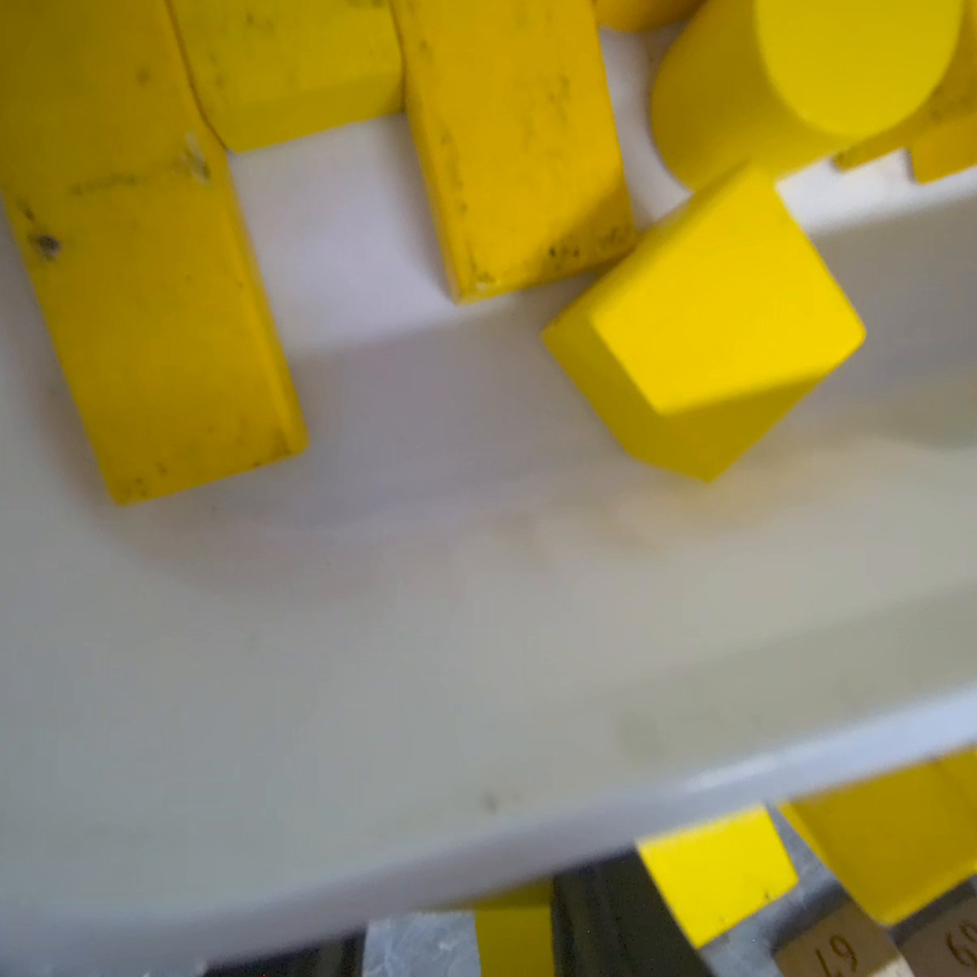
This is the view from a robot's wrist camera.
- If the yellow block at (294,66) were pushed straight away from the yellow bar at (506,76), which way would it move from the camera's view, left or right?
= left
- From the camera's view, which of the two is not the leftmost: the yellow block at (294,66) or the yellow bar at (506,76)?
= the yellow bar
